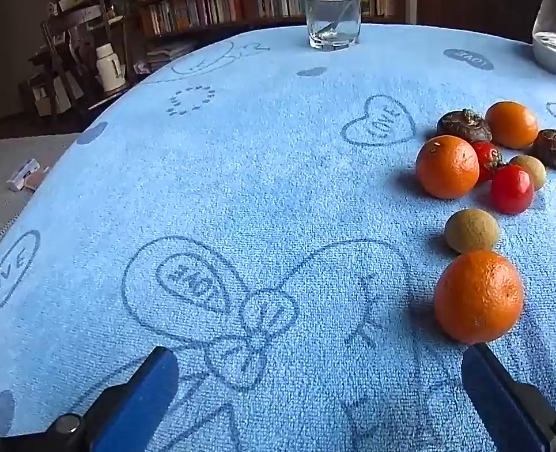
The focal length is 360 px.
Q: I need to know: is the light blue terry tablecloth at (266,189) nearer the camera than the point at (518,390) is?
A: nope
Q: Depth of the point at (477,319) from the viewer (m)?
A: 0.11 m
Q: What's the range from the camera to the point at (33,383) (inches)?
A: 5 in
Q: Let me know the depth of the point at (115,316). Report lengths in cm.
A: 16 cm
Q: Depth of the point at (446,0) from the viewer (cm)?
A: 139 cm
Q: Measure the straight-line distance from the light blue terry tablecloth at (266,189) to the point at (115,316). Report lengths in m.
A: 0.12 m
